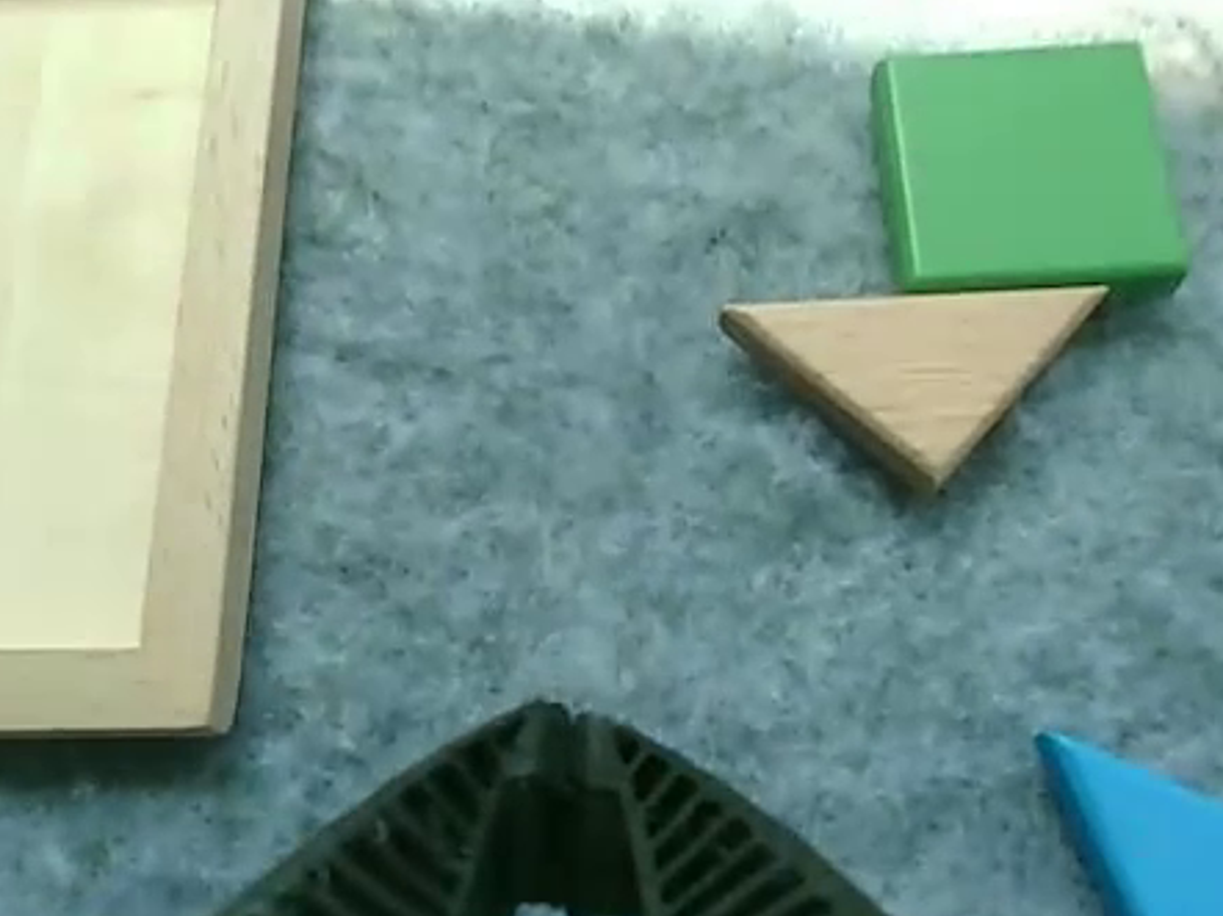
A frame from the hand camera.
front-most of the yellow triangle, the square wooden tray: The yellow triangle
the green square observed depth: 160mm
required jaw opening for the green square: 35mm
